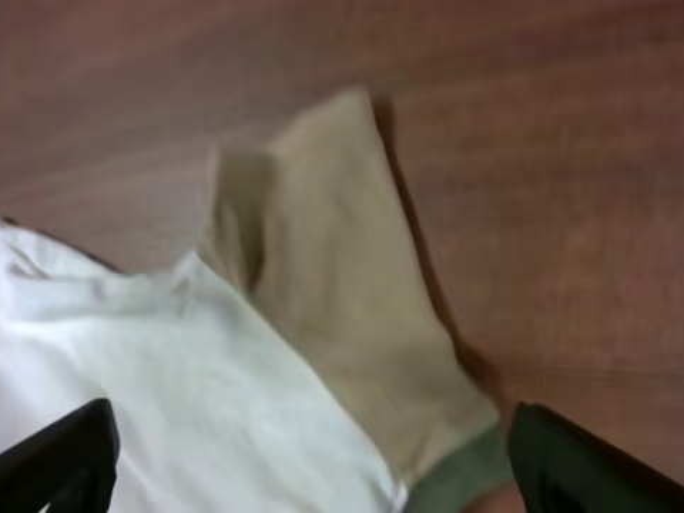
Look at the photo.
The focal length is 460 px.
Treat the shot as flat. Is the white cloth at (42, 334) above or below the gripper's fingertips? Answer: Above.
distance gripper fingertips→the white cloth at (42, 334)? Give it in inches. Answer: 8.9 inches.
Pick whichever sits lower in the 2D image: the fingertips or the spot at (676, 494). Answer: The spot at (676, 494).
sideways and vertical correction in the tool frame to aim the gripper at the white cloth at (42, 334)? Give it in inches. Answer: Left 6.3 inches, down 3.0 inches.
